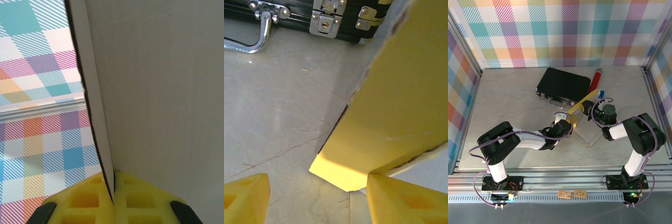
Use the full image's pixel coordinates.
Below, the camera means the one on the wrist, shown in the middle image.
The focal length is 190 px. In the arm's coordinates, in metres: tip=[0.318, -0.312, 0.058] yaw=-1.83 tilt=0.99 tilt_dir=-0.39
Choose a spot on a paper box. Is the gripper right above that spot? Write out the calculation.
Paper box: pixel (405, 94)
Where the gripper would land: (307, 193)
Error right in the image ≈ 0.015 m
Error up in the image ≈ 0.016 m
Image right, in the arm's axes = (cos(yaw), sin(yaw)) = (cos(-1.83), sin(-1.83)) = (-0.256, -0.967)
Image up, in the arm's axes = (-sin(yaw), cos(yaw)) = (0.967, -0.256)
Move = error right × image right + error up × image up = 0.015 × (-0.256, -0.967) + 0.016 × (0.967, -0.256) = (0.012, -0.019) m
Goal = tip + move = (0.318, -0.312) + (0.012, -0.019) = (0.330, -0.331) m
Distance to move = √(0.012² + (-0.019)²) = 0.022 m
Lined up (within 0.02 m)? 0.022 ≥ 0.02, so no
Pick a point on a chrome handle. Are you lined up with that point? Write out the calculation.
Chrome handle: pixel (239, 44)
Where the gripper would land: (307, 193)
Error right in the image ≈ -0.065 m
Error up in the image ≈ 0.118 m
Image right, in the arm's axes = (cos(yaw), sin(yaw)) = (cos(-1.83), sin(-1.83)) = (-0.256, -0.967)
Image up, in the arm's axes = (-sin(yaw), cos(yaw)) = (0.967, -0.256)
Move = error right × image right + error up × image up = -0.065 × (-0.256, -0.967) + 0.118 × (0.967, -0.256) = (0.131, 0.033) m
Goal = tip + move = (0.318, -0.312) + (0.131, 0.033) = (0.449, -0.279) m
Distance to move = √(0.131² + 0.033²) = 0.135 m
Lined up (within 0.02 m)? 0.135 ≥ 0.02, so no
